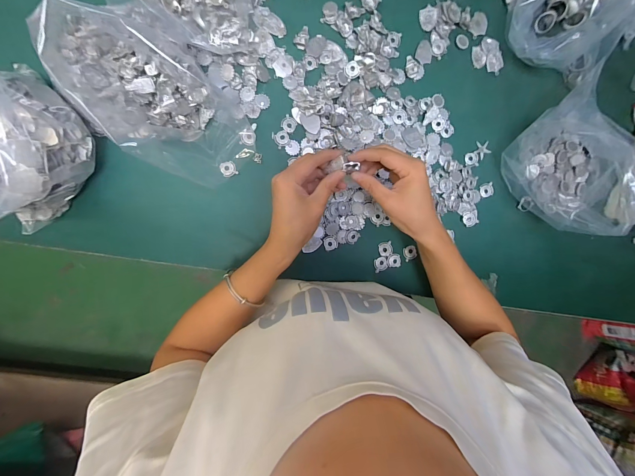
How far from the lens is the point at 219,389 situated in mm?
221

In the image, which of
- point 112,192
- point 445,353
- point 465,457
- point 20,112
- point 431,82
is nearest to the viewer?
point 465,457

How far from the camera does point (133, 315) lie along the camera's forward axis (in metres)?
1.07

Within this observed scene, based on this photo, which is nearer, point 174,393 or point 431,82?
point 174,393

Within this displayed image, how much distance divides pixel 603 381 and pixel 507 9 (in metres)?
1.68

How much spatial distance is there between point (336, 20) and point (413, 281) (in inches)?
15.50

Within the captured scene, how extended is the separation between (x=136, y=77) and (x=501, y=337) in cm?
51.3

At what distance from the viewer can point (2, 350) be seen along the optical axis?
1035mm

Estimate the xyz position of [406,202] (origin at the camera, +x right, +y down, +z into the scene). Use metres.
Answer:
(0.096, -0.039, 0.306)

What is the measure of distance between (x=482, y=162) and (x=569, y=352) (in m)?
1.51

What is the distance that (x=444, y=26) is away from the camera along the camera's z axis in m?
0.41

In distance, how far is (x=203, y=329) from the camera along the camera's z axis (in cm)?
34.5

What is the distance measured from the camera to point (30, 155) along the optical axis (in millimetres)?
305

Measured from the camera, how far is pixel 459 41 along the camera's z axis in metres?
0.42

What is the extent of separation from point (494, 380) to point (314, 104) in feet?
1.21

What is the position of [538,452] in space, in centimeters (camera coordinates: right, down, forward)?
(15.1, 14.6, 19.3)

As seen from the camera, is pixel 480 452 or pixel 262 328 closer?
pixel 480 452

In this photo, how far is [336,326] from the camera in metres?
0.25

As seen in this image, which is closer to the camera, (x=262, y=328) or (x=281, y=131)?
(x=262, y=328)

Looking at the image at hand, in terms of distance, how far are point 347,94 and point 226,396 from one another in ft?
1.27

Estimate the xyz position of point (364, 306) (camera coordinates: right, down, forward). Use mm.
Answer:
(46, 67, 277)

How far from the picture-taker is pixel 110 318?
1.07 m

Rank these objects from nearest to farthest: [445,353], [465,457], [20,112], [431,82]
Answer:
[465,457] < [445,353] < [20,112] < [431,82]
